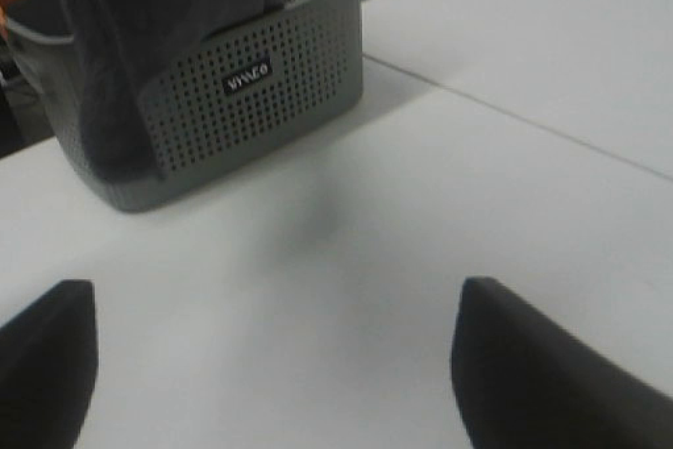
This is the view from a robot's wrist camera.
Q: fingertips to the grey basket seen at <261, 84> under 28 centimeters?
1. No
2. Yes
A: 1
